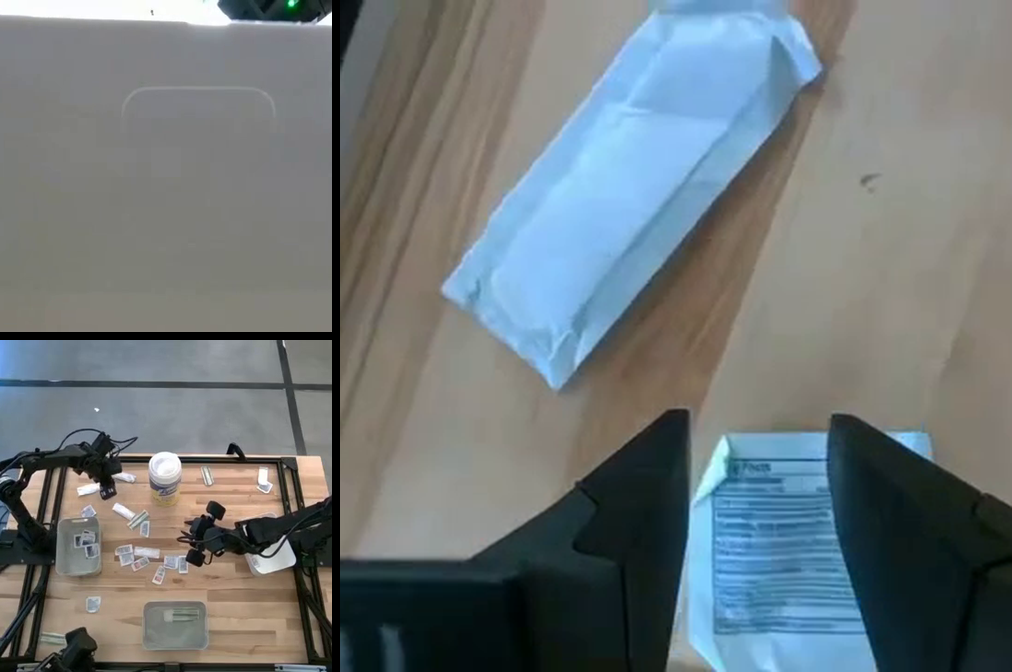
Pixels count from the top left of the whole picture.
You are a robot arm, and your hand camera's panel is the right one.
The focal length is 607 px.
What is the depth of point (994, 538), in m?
0.064
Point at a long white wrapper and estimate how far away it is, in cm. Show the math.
Pixel: (628, 187)
Edge pixels: (573, 115), (700, 219)
Apparent size = √((700 - 573)² + (219 - 115)²) = 164 px
Real size ≈ 3.3 cm
Depth = focal length · real size / apparent size = 607 · 3.3 / 164 = 12.2 cm
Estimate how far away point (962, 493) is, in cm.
7.5
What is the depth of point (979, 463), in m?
0.122
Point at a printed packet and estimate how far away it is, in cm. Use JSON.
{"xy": [766, 487], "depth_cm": 12.3}
